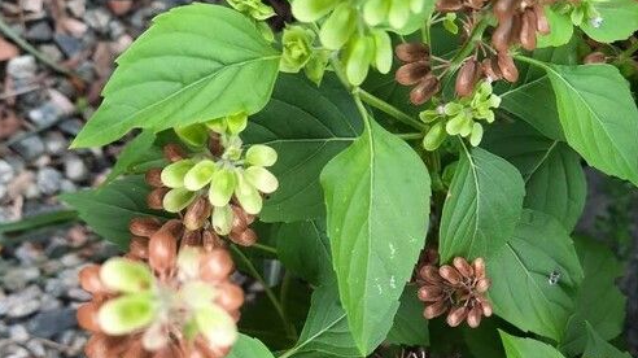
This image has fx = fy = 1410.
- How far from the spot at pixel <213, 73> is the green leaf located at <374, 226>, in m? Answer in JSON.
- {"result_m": 0.056}
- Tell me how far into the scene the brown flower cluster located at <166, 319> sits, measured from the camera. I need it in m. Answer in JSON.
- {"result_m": 0.278}
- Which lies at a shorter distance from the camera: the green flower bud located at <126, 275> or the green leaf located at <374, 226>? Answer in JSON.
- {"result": "green flower bud"}
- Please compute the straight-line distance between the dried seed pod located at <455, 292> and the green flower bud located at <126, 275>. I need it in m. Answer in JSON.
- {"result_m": 0.163}
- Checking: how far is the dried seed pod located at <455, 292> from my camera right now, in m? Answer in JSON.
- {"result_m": 0.418}
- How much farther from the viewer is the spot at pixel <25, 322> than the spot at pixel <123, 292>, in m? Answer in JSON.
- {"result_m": 0.300}
